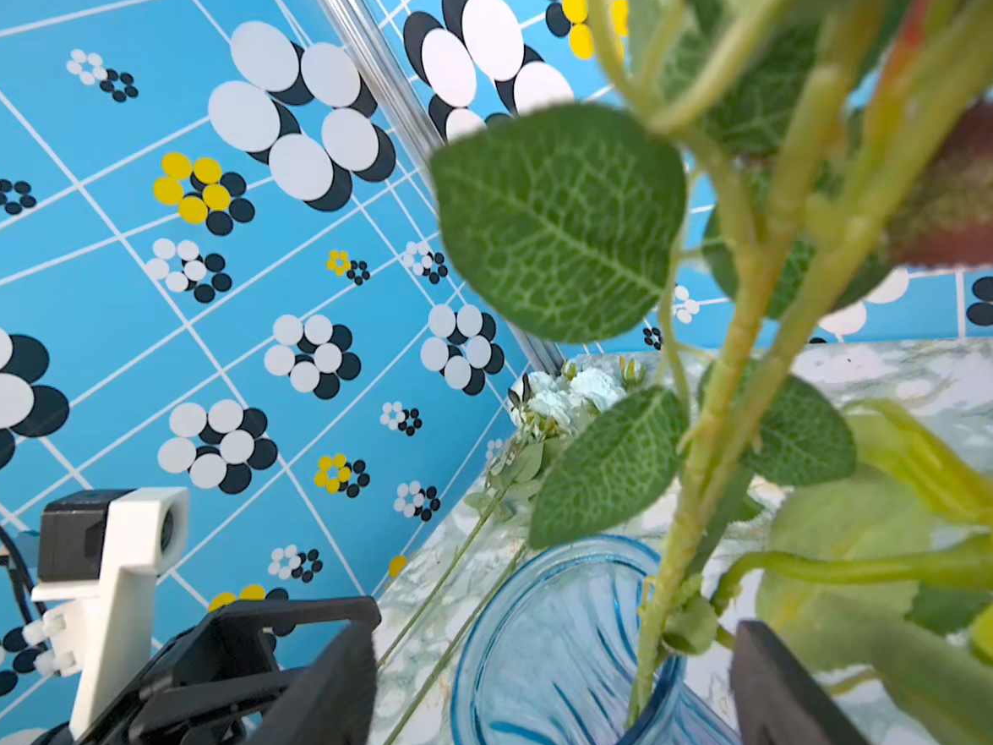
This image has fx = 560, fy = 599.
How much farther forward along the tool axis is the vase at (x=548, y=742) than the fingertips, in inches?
3.1

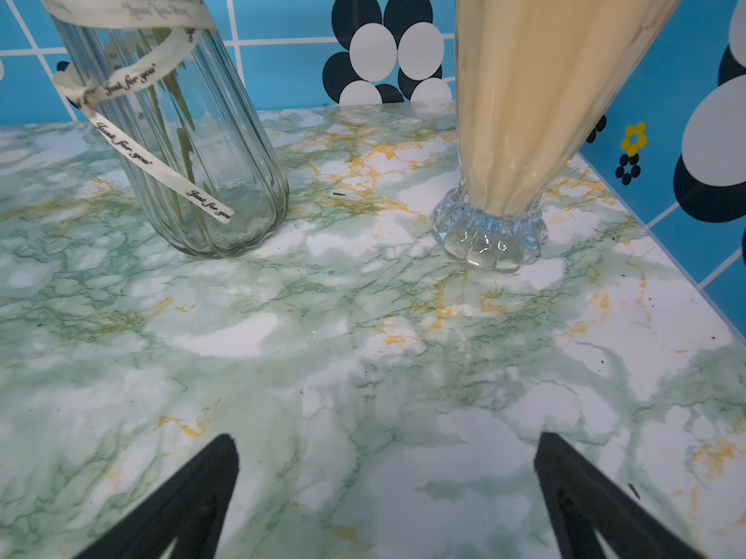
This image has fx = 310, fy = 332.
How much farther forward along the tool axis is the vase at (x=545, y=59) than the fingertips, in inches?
4.2

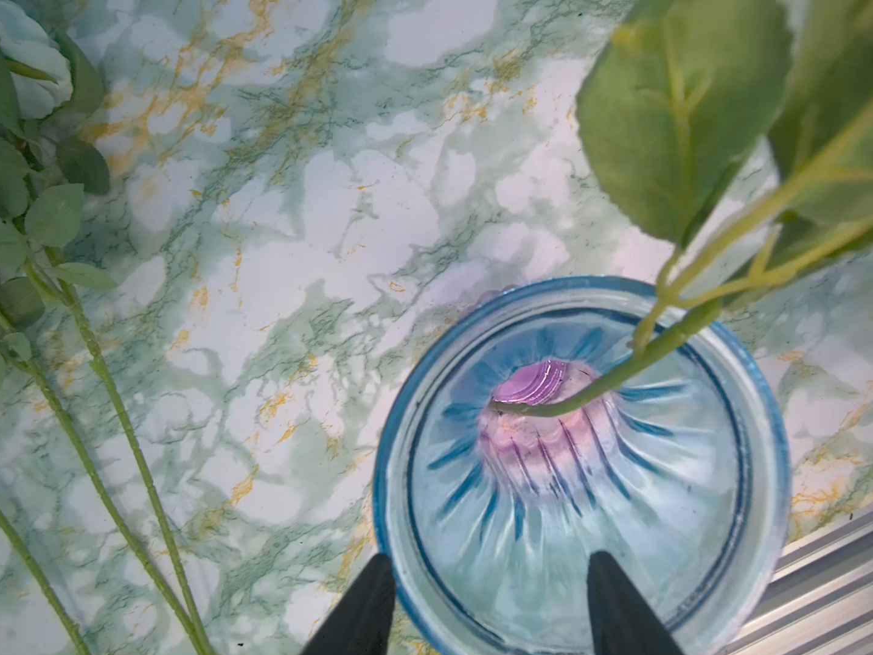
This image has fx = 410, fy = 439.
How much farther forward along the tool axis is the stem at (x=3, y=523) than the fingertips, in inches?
6.0

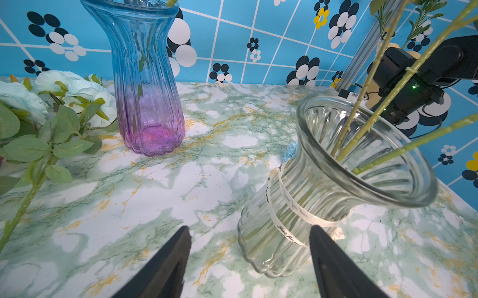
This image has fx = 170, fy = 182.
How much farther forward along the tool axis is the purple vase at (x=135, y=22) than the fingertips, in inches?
5.7

